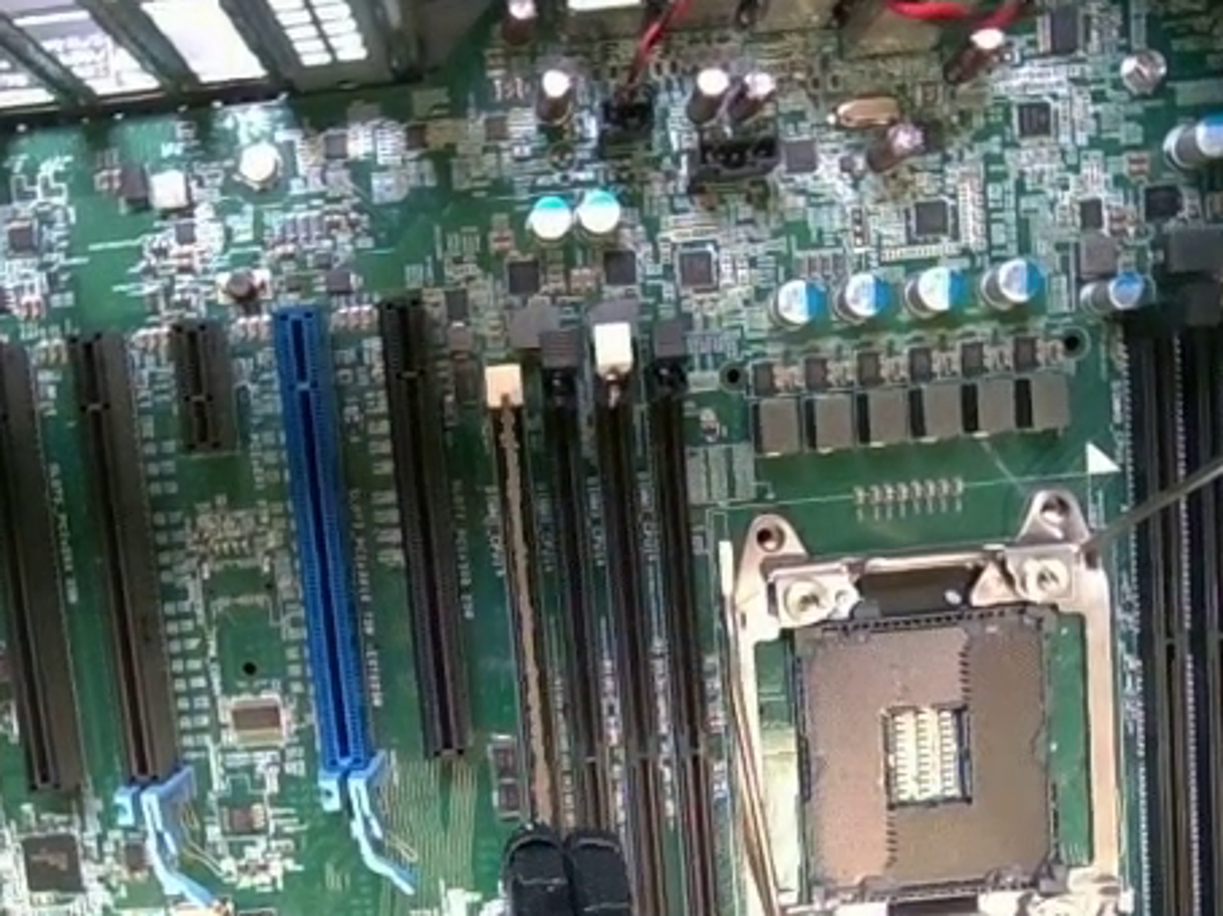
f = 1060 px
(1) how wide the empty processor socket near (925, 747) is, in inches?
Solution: I'd put it at 1.9 inches.
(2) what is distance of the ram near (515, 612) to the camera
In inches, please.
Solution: It's roughly 8.4 inches from the lens.
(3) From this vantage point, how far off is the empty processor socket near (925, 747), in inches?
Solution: Roughly 8.4 inches.
